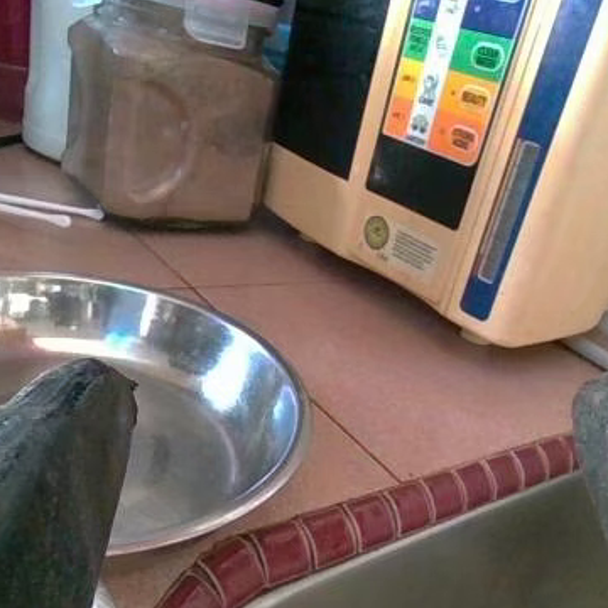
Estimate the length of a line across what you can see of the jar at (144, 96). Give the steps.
Physical span ≈ 12.6 cm
Edges: (72, 89), (270, 109)
Apparent span = sqrt((270 - 72)^2 + (109 - 89)^2) = 199 px
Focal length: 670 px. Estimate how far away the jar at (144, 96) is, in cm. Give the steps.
Depth = focal length * physical span / apparent span = 670 * 12.6 / 199 = 42.4 cm
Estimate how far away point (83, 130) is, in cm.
42.6
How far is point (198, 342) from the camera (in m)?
0.278
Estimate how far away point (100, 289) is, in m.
0.281
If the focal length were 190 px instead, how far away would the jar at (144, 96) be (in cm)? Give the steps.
Depth = focal length * physical span / apparent span = 190 * 12.6 / 199 = 12.0 cm
